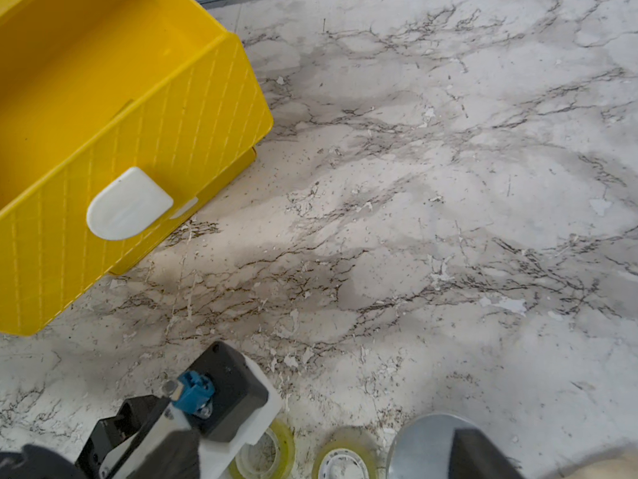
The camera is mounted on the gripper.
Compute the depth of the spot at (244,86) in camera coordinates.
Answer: 8.0 inches
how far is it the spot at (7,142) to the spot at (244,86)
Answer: 7.8 inches
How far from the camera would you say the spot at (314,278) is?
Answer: 14.0 inches
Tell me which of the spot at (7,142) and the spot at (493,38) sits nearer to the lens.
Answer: the spot at (7,142)
